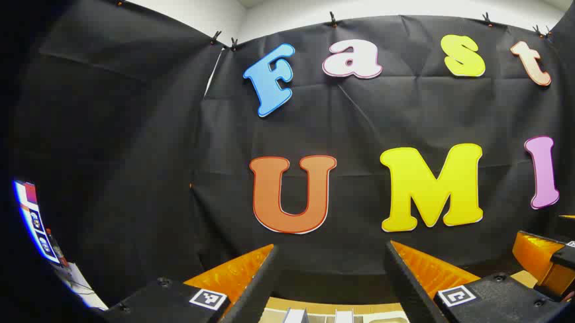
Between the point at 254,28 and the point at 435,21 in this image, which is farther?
the point at 254,28

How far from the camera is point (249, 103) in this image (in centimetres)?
74.7

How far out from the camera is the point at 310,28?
736 mm

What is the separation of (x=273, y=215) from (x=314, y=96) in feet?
1.50

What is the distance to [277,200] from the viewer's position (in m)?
0.65

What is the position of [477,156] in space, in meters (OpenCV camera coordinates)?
(0.554, -0.011, 0.438)

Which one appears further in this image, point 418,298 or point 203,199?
point 203,199

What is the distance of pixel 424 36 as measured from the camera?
0.56 metres

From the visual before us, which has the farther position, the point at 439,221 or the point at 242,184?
the point at 242,184

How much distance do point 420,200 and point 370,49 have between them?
61.0cm

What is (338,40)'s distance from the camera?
2.241ft

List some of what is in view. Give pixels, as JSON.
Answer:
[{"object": "wooden tabletop", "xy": [285, 305]}]

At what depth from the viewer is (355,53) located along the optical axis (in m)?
0.64

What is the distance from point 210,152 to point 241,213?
27.1cm

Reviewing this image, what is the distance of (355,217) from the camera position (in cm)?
56.0

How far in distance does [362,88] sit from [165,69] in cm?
73.2

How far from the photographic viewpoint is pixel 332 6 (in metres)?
1.00

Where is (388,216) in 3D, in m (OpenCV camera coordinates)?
(0.275, 0.179, 0.526)
